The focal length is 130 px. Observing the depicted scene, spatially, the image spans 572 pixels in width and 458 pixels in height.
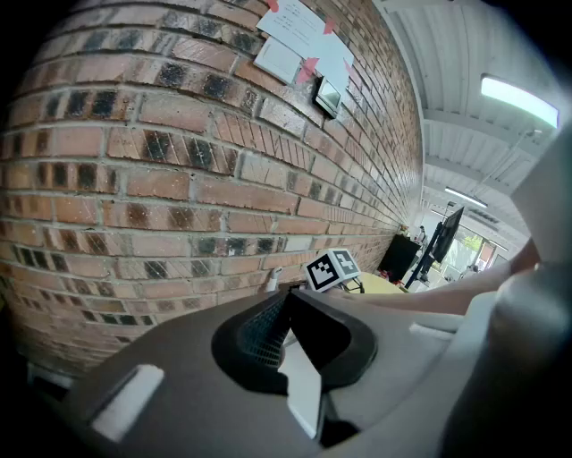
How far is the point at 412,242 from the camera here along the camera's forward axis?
1.751 meters

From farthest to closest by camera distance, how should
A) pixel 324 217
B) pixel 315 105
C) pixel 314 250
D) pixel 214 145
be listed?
1. pixel 314 250
2. pixel 324 217
3. pixel 315 105
4. pixel 214 145

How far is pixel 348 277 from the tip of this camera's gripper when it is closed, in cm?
14.4

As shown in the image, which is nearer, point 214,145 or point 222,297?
point 214,145

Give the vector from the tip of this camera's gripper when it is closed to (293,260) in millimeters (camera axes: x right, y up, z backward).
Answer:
(16, -65, -361)

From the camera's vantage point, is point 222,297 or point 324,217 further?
point 324,217

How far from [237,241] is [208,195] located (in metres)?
0.127

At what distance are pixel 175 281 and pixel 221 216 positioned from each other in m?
0.193

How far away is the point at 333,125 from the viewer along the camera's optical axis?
1.070 ft

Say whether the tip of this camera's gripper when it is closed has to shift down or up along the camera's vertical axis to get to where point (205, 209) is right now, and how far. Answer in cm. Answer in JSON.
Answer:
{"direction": "up", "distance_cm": 8.8}

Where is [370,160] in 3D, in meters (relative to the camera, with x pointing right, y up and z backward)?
(0.381, 0.306, -0.521)

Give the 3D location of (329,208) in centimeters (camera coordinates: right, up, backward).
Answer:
(15.2, 6.7, -46.8)

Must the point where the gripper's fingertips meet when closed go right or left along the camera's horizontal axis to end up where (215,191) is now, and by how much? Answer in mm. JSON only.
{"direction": "left", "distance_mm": 145}

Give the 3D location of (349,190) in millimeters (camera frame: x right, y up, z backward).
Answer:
(254, 147, -505)

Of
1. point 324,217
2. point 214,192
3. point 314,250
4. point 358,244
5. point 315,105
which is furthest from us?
point 358,244

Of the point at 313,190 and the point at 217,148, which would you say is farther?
the point at 313,190

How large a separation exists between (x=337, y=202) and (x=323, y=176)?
0.137m

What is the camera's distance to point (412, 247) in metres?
1.749

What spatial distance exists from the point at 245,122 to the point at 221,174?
4.32 inches

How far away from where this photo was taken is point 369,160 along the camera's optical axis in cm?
51.6

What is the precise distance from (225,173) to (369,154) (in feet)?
1.945

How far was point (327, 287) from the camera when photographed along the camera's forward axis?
0.702ft

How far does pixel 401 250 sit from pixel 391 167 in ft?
5.993

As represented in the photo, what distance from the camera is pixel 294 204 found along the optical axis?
365 mm

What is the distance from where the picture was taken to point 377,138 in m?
0.496

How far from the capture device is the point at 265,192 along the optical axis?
301 mm

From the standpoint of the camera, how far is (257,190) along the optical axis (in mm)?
287
